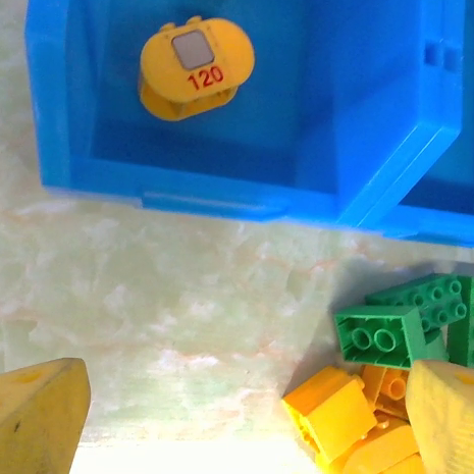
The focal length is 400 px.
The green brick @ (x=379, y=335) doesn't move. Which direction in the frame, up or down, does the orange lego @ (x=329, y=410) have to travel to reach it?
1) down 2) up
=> 2)
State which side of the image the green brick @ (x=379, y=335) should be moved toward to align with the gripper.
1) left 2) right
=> 1)
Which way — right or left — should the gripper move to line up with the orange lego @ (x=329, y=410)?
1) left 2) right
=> 2)
